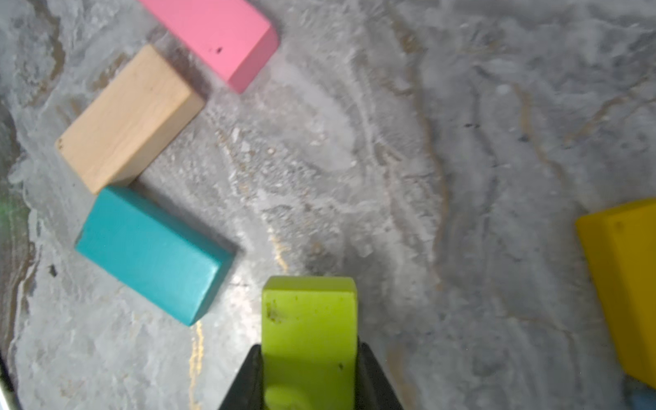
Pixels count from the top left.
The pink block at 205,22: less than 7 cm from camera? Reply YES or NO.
NO

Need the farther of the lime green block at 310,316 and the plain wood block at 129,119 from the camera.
the plain wood block

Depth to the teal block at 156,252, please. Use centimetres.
around 10.8 cm

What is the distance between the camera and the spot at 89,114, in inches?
around 4.3 in

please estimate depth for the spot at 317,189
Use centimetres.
around 12.0 cm

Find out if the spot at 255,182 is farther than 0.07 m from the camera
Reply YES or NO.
YES

